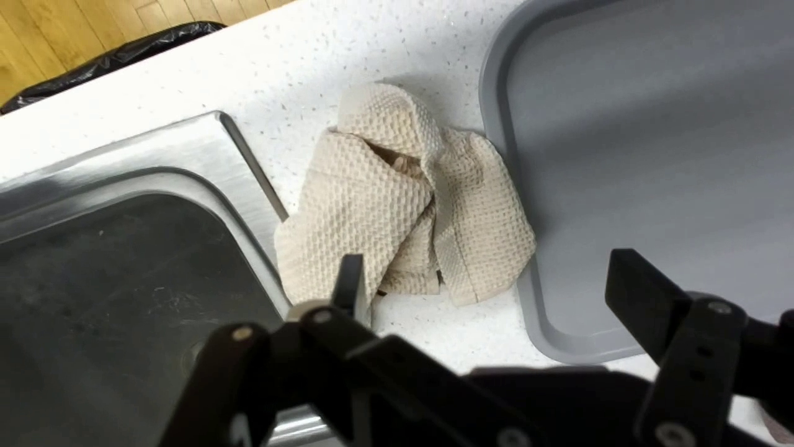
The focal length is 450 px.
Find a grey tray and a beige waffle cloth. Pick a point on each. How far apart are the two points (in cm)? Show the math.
Grey tray: pixel (637, 89), depth ≈ 29.8 cm
Beige waffle cloth: pixel (409, 197), depth ≈ 26.5 cm
Difference in the image plane ≈ 16.7 cm
Depth difference = 29.8 − 26.5 = 3.3 cm
Distance = √(difference in the image plane² + depth difference²) = √(16.7² + 3.3²) = 17.0 cm
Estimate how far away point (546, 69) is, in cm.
29.0
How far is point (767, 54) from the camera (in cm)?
29.0
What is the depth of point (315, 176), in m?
0.278
